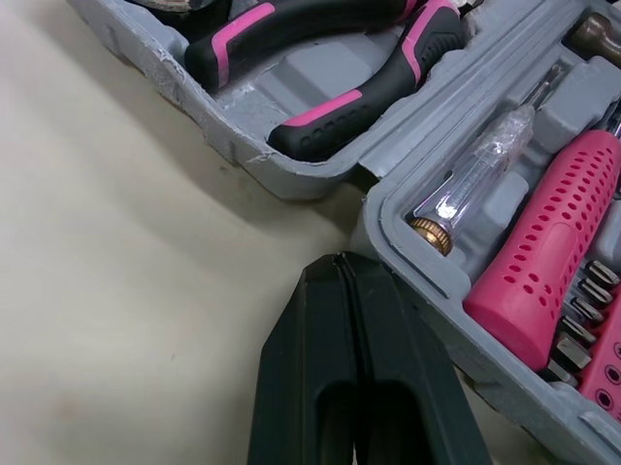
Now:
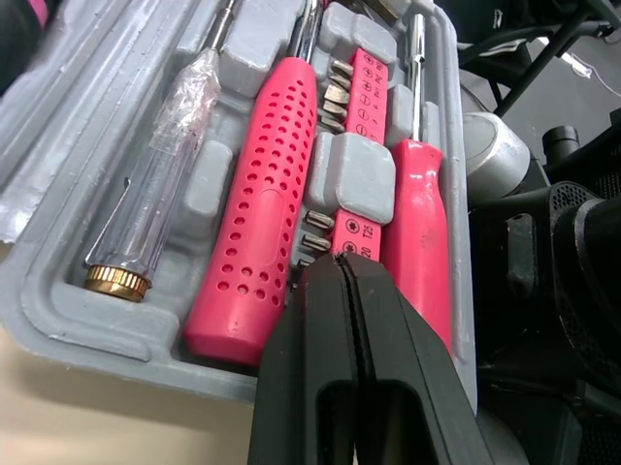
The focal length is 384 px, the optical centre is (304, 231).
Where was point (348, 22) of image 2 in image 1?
out of view
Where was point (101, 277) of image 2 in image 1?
moved
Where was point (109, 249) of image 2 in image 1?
moved
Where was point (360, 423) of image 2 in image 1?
on the gripper
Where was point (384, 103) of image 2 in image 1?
out of view
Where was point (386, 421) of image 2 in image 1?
on the gripper
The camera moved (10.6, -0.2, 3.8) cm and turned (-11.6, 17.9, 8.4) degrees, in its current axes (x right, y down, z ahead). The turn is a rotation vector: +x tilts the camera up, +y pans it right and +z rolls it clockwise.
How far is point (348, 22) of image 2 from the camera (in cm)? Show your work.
In image 1: out of view, so can't triangulate
Depth ≈ 15.5 cm
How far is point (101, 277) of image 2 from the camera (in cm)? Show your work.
In image 1: it moved, so can't triangulate
Depth ≈ 8.4 cm
